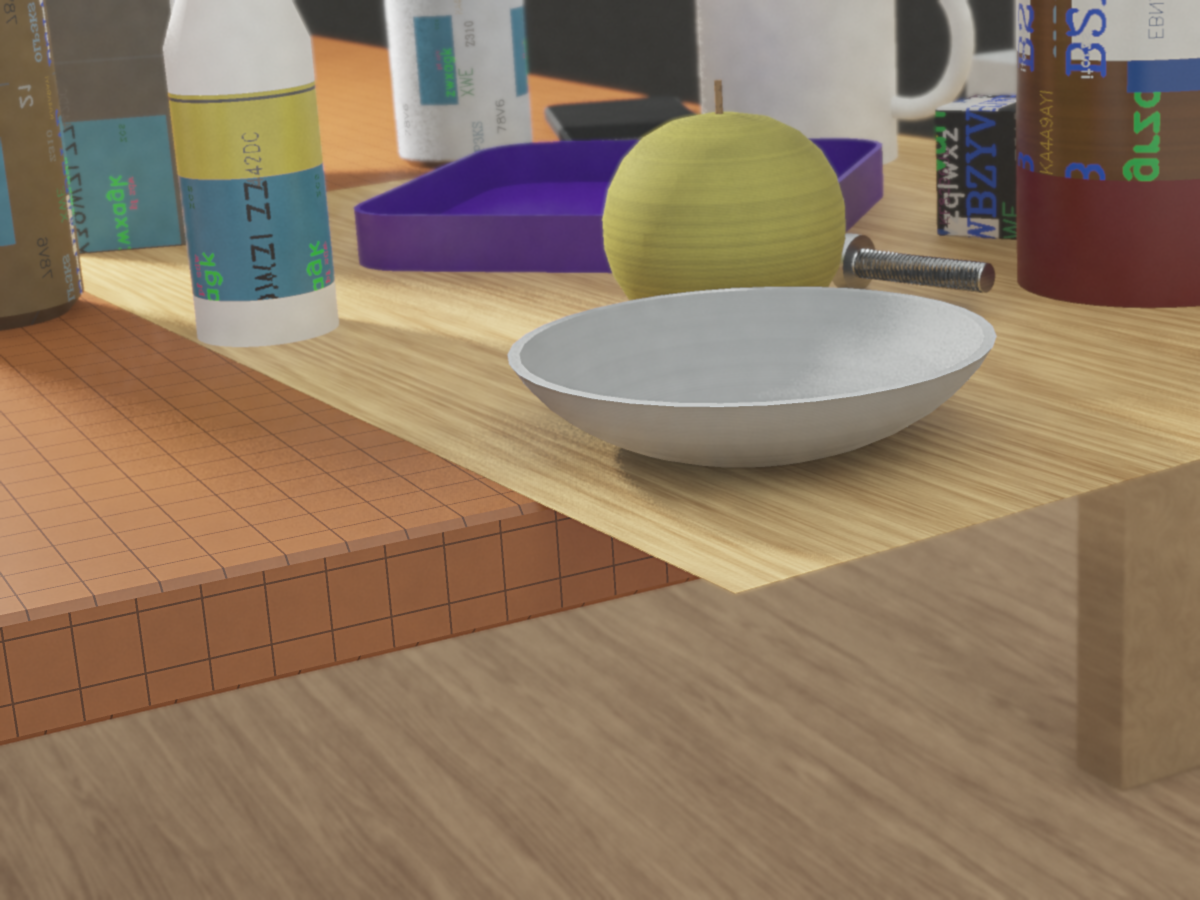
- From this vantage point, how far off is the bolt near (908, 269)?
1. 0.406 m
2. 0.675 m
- 2
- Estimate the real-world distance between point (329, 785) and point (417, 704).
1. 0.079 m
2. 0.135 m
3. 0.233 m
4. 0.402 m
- 3
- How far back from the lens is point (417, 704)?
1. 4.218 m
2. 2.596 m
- 2
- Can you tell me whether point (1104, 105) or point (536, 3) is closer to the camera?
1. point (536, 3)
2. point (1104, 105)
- 2
